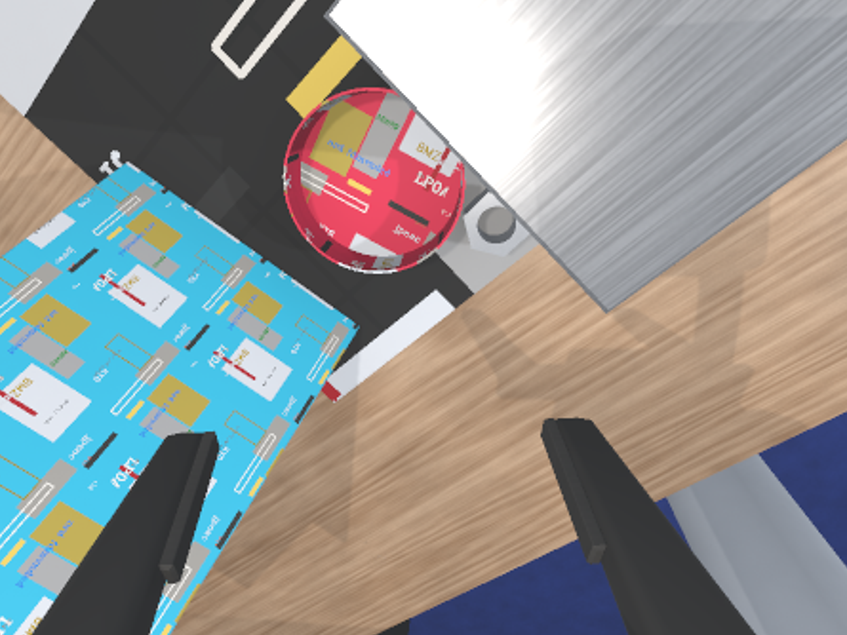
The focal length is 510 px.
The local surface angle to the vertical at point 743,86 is 90 degrees.
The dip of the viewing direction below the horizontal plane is 64 degrees.
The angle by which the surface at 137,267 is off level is 59 degrees.
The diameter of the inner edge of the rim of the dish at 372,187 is 74mm.
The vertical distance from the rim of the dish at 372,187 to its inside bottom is 18mm.
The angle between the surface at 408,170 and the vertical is 90 degrees.
